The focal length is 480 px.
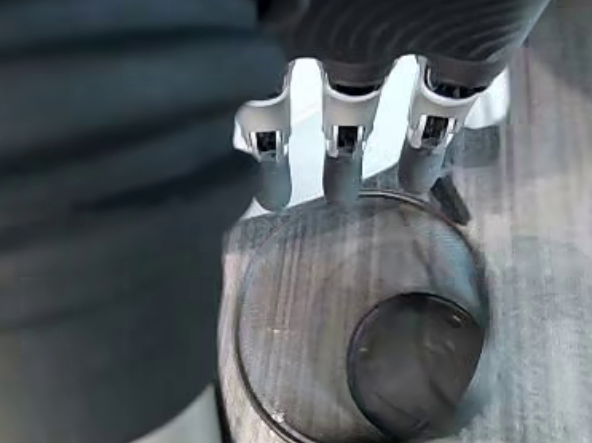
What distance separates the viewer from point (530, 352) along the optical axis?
0.557m

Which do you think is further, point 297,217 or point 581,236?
point 297,217

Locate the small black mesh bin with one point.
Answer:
[296,297]

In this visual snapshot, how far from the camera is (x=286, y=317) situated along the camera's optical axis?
710mm

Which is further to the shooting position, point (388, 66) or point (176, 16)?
point (388, 66)

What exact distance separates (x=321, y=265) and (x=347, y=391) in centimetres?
18.0

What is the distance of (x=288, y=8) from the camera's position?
0.062 m

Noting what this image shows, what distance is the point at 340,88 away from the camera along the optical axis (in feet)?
0.403

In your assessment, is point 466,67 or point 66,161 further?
point 466,67

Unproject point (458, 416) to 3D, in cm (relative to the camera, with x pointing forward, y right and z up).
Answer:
(55.1, 18.8, -22.6)

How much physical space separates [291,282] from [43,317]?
0.681 m

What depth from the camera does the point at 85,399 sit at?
0.182 ft

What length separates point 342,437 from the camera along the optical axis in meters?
0.618

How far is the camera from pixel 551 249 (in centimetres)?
58.4

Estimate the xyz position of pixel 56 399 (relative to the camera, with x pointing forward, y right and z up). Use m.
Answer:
(0.055, -0.026, -0.020)

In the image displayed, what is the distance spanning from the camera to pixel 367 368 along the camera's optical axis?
0.618m

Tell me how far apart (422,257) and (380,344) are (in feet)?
0.429

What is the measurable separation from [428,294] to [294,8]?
1.969 ft
